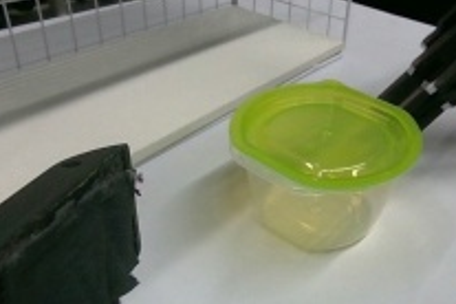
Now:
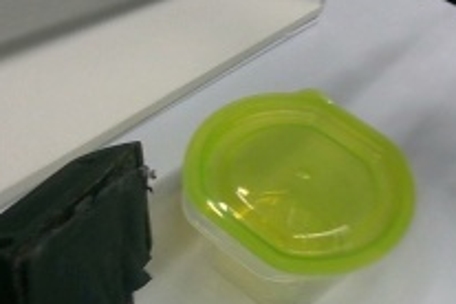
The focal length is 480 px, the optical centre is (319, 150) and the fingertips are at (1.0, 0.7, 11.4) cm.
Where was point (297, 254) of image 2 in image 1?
[323, 176]
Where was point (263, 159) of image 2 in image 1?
[292, 126]
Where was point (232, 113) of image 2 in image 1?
[265, 95]
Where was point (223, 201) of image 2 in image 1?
[262, 147]
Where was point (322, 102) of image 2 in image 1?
[341, 87]
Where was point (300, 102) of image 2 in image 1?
[322, 88]
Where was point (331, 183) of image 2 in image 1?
[350, 137]
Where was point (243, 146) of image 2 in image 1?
[276, 119]
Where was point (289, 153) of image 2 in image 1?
[314, 120]
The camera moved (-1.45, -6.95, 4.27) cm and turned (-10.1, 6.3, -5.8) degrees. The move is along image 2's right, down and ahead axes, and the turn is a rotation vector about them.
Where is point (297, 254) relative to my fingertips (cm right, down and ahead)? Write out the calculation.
In image 1: (323, 176)
Lens distortion: small
Without the rotation = (323, 176) rotated by (10.1, -6.3, 5.8) degrees = (272, 89)
Shift in y = 89 - 254 = -165 px
Pixels from centre = 89 - 150 = -61 px
Depth = (focal length × move down - pixels from centre × move ahead) / shift = (480 × (-6.95) - (-61) × 4.27) / (-165) = (-3336 - (-260.47)) / (-165) = -3075.53 / (-165) = 18.6 cm
Right of the camera = (x - centre x) × depth / focal length = (297 - 319) × 18.6 / 480 = -0.9 cm
Down from the camera = (y - centre y) × depth / focal length = (254 - 150) × 18.6 / 480 = 4.0 cm
From the fingertips = (right, down, depth) - fingertips = (-0.9, 4.0, 18.6) - (1.0, 0.7, 11.4) = (-1.9, 3.3, 7.2) cm
If I closed now, would that point be between the fingertips? no
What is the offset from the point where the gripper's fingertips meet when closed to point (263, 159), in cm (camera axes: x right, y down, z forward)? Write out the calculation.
In image 1: (292, 126)
Lens distortion: small
Without the rotation = (292, 126) rotated by (10.1, -6.3, 5.8) degrees = (244, 33)
Shift in y = 33 - 159 = -126 px
Pixels from centre = 33 - 150 = -117 px
Depth = (focal length × move down - pixels from centre × move ahead) / shift = (480 × (-6.95) - (-117) × 4.27) / (-126) = (-3336 - (-499.59)) / (-126) = -2836.41 / (-126) = 22.5 cm
Right of the camera = (x - centre x) × depth / focal length = (263 - 319) × 22.5 / 480 = -2.6 cm
Down from the camera = (y - centre y) × depth / focal length = (159 - 150) × 22.5 / 480 = 0.4 cm
From the fingertips = (right, down, depth) - fingertips = (-2.6, 0.4, 22.5) - (1.0, 0.7, 11.4) = (-3.6, -0.3, 11.1) cm
If I closed now, would that point be between the fingertips? no
